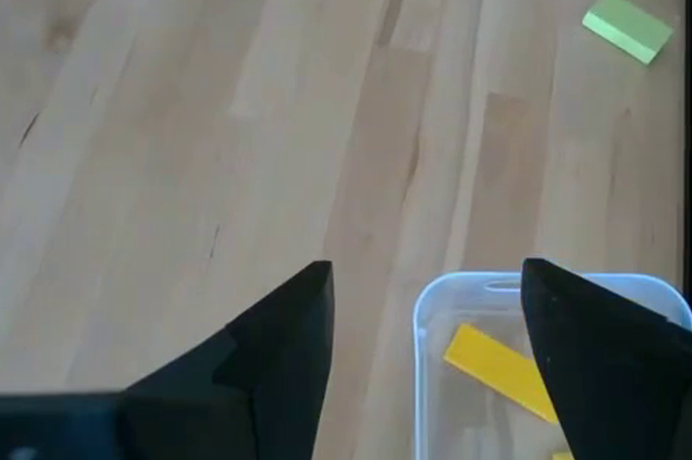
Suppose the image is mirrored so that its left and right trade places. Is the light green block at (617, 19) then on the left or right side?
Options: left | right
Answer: left
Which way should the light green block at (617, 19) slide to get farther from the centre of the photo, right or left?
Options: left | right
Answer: right
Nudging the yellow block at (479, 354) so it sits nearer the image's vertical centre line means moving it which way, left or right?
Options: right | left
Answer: left
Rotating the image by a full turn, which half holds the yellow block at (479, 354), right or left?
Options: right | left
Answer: right
